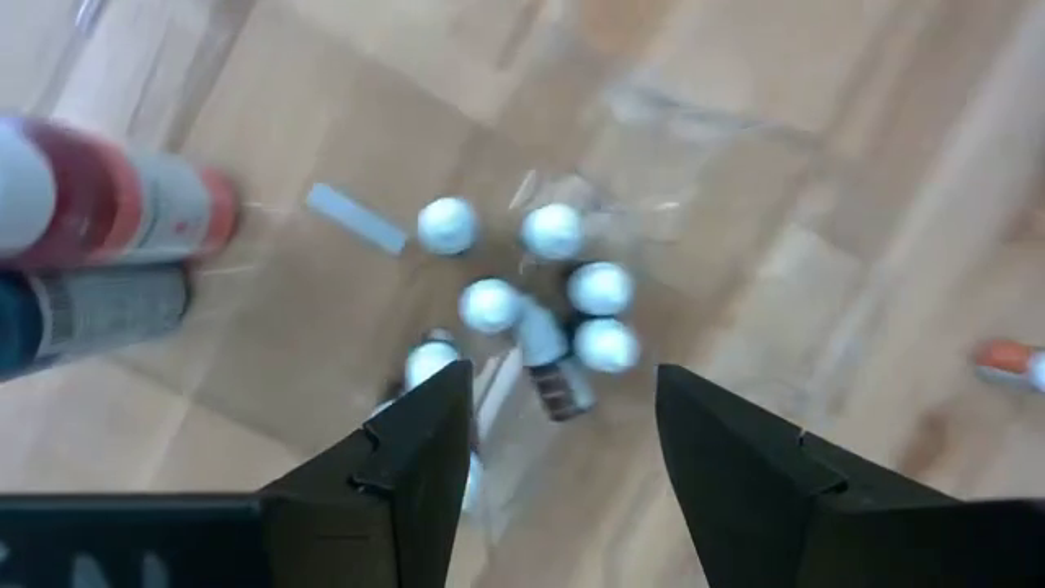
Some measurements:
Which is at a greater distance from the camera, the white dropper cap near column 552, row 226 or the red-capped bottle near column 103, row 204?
the white dropper cap
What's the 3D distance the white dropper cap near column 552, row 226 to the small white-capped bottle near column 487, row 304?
4.6 cm
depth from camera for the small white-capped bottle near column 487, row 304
16.9 cm
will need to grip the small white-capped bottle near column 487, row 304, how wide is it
1.9 cm
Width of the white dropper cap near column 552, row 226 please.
2.4 cm
